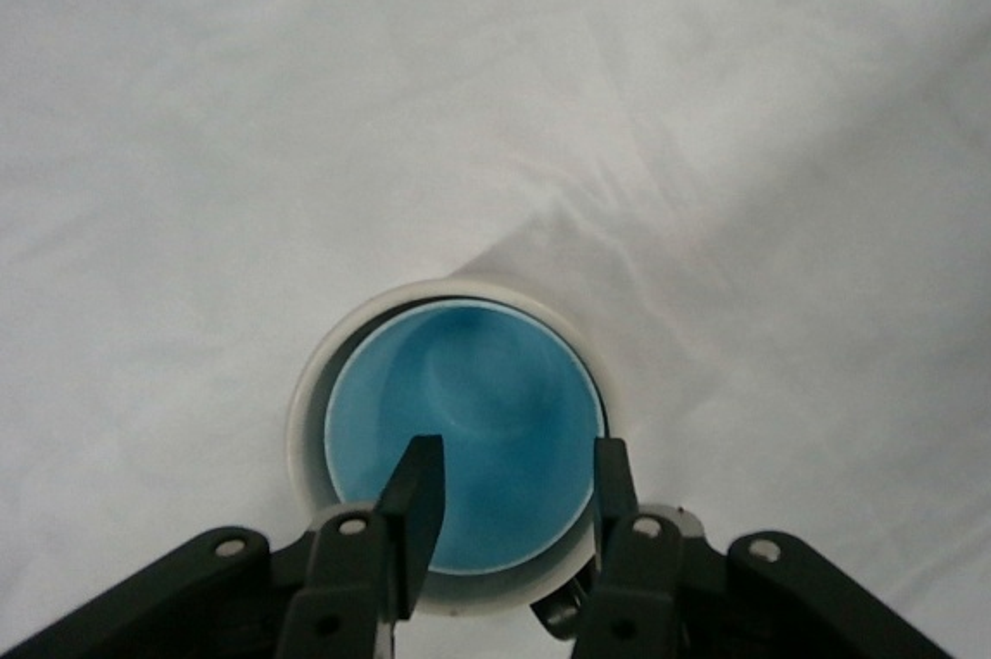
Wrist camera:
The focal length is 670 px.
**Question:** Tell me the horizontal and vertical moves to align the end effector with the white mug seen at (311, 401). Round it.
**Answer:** Move the gripper 0.06 m to the left and 0.02 m up.

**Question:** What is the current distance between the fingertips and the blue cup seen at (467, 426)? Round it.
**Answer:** The blue cup seen at (467, 426) is 0.09 m away.

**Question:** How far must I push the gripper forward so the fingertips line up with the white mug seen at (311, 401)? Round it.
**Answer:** The white mug seen at (311, 401) is 0.02 m ahead.

